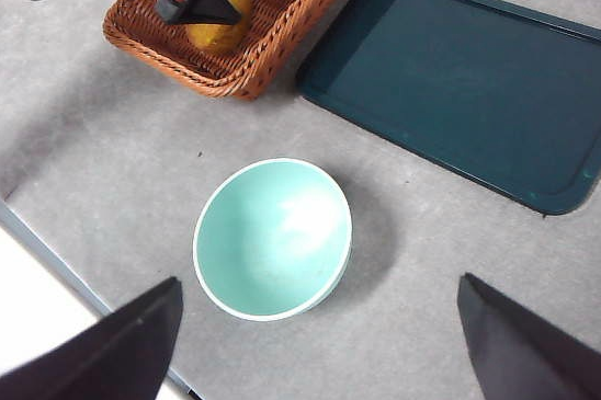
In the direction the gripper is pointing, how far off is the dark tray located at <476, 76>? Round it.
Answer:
About 0.32 m
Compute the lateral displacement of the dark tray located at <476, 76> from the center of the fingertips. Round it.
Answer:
Right: 0.13 m
